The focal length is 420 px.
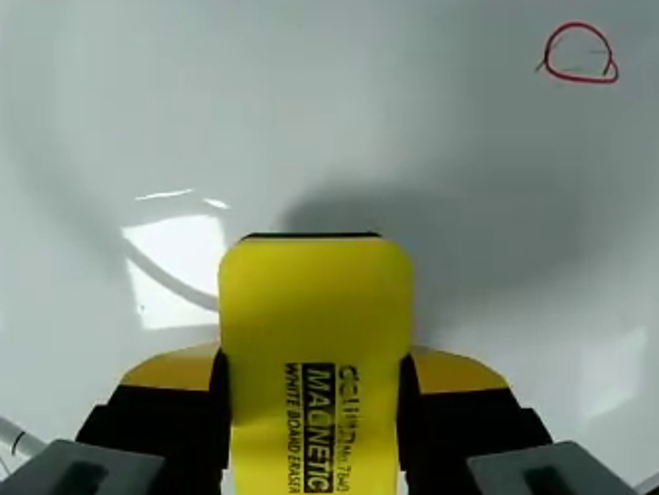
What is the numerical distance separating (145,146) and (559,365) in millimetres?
198

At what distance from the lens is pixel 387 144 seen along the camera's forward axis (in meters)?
0.145

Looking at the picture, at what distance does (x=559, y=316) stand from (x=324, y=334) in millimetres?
116

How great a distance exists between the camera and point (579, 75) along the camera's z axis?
13.9cm

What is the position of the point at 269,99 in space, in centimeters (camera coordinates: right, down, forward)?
(-2.2, -5.3, 14.3)

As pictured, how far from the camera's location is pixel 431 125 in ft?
0.472

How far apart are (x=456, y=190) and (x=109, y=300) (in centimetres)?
14.6

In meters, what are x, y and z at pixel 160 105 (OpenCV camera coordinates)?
(-0.065, -0.053, 0.143)

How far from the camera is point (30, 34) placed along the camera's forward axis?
0.449ft

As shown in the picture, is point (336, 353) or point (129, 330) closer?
point (336, 353)

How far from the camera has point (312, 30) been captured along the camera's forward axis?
13.8 cm

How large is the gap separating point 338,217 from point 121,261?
0.089 meters

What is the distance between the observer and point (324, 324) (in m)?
0.097

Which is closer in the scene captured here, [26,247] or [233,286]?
[233,286]

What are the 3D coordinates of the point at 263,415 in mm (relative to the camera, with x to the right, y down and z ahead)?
(-16, 43, 99)

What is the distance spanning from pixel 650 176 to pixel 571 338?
81 millimetres

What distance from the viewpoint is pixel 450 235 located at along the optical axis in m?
0.151

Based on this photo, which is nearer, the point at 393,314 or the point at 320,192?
the point at 393,314

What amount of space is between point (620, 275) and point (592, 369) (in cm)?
4.6

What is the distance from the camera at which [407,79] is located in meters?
0.141

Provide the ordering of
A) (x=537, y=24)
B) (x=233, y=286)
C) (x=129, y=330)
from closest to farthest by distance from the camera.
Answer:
1. (x=233, y=286)
2. (x=537, y=24)
3. (x=129, y=330)

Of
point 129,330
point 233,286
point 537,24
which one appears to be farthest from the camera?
point 129,330

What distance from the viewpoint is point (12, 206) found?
15.1 cm
